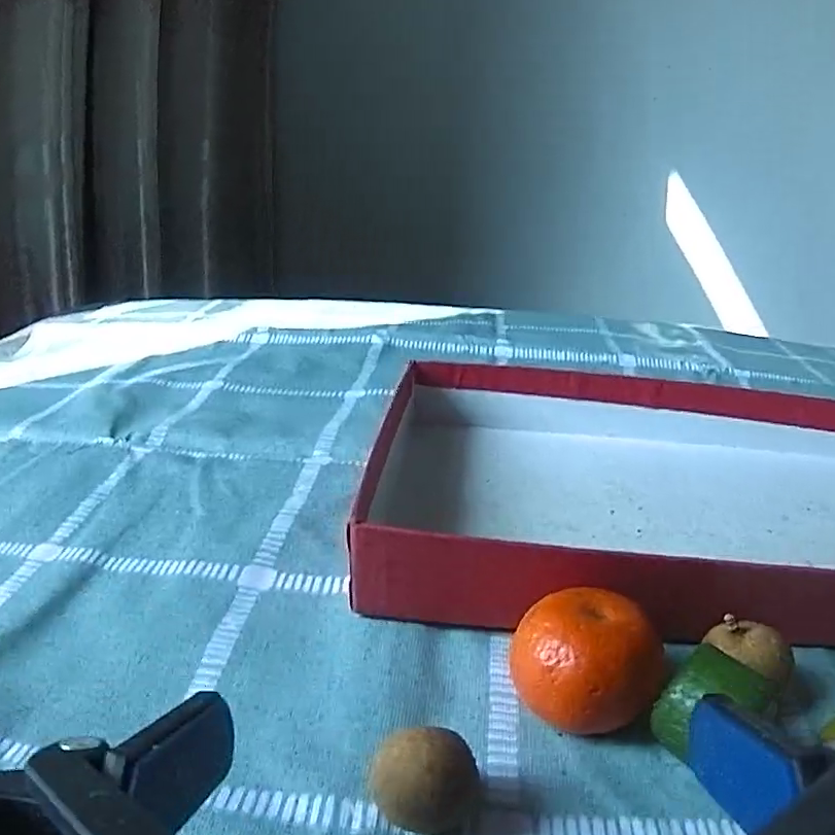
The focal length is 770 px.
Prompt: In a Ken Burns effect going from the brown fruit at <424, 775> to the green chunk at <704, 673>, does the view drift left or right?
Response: Right

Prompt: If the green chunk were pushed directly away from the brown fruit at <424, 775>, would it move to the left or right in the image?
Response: Right

